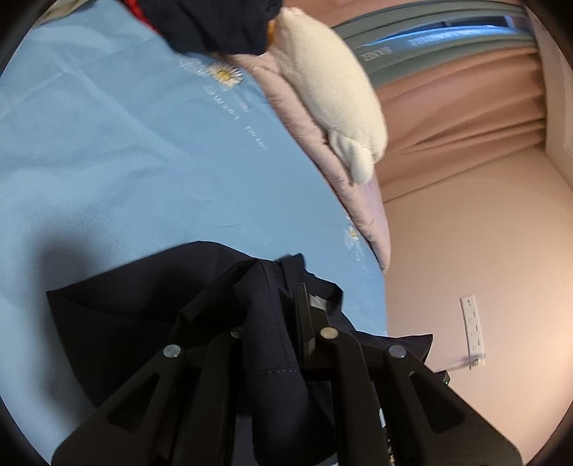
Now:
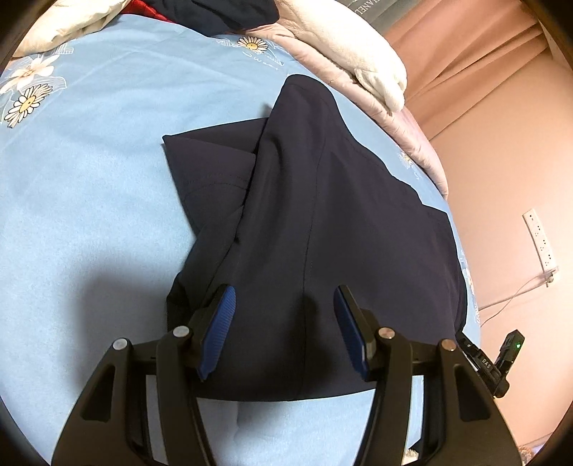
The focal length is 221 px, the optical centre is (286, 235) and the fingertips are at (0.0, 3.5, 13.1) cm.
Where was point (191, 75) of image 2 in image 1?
[110, 136]
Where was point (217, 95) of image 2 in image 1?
[127, 182]
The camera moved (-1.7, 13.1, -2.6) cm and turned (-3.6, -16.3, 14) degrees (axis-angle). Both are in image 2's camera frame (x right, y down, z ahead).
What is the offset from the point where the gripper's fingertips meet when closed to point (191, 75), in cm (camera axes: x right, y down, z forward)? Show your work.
In image 1: (110, 136)
Lens distortion: too large to triangulate
Depth by eye: about 18.5 cm
Right of the camera: about -10.9 cm
Down from the camera: about -18.3 cm
Offset = (right, down, depth) - fingertips = (-10.9, -18.3, 18.5) - (0.0, 3.5, 13.1) = (-10.9, -21.8, 5.4) cm
Between the fingers? no
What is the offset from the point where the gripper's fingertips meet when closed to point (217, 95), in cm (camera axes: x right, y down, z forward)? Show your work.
In image 1: (127, 182)
Lens distortion: too large to triangulate
Depth by eye: about 19.8 cm
Right of the camera: about -7.7 cm
Down from the camera: about -15.4 cm
Offset = (right, down, depth) - fingertips = (-7.7, -15.4, 19.8) - (0.0, 3.5, 13.1) = (-7.7, -18.9, 6.7) cm
Between the fingers? no
